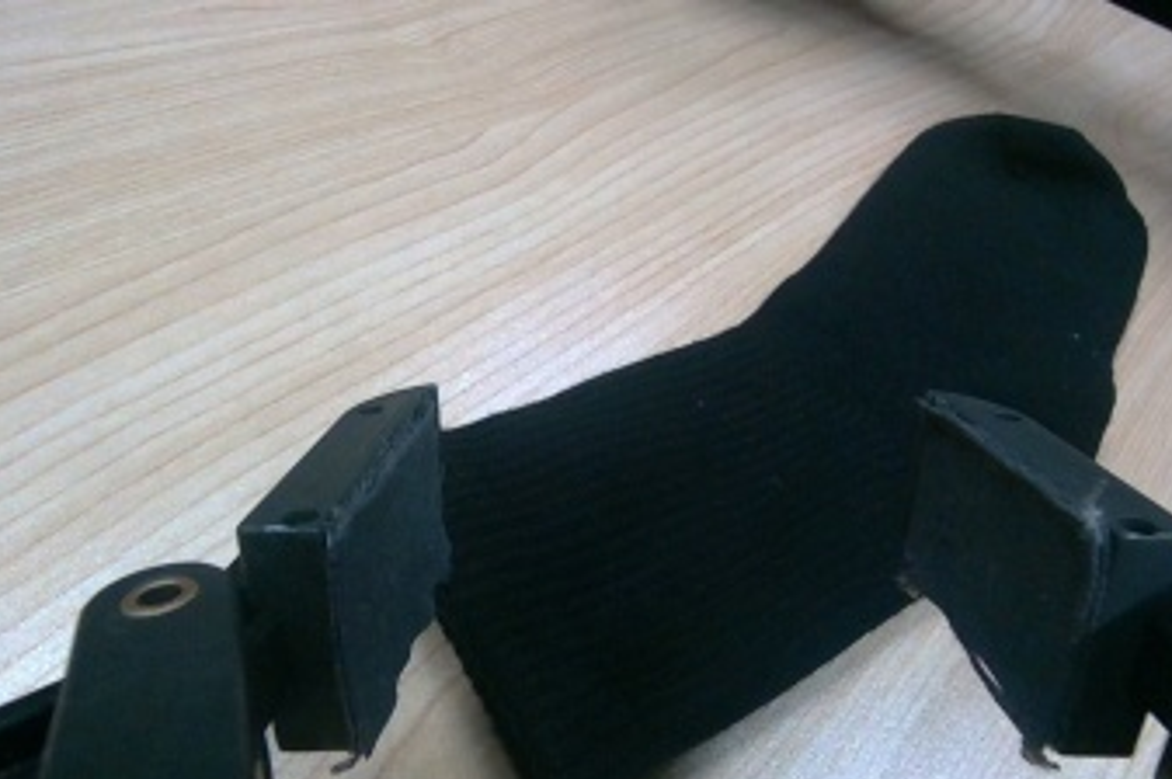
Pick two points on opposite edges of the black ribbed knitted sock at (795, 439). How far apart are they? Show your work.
Real size ≈ 7.2 cm
Endpoints: (728, 332), (900, 606)
Size in the image = sqrt((900 - 728)^2 + (606 - 332)^2) = 324 px
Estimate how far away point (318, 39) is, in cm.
23.2
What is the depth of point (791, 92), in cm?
26.7
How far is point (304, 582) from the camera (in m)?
0.066
